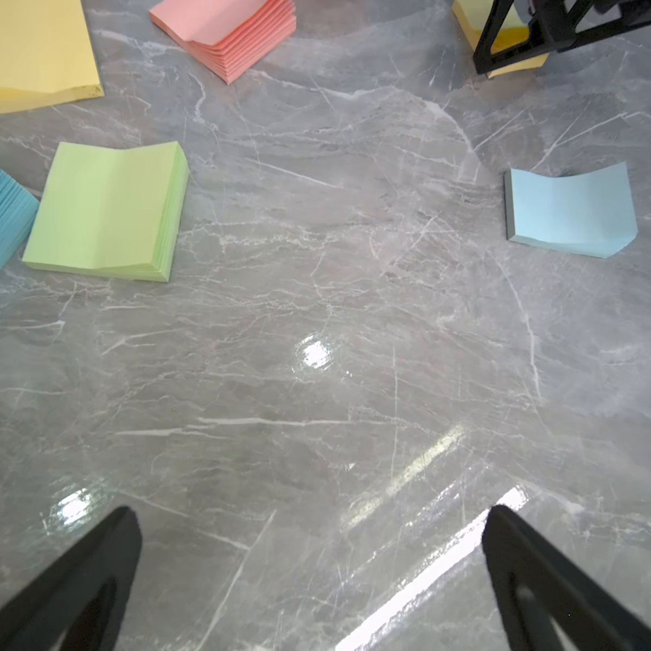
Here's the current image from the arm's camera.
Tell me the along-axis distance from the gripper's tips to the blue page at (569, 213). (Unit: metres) About 0.200 metres
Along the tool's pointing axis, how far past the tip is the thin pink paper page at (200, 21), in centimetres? About 26.9 centimetres
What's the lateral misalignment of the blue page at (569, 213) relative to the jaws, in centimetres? 18.2 centimetres to the right
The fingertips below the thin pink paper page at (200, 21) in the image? Yes
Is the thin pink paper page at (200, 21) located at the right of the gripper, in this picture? No
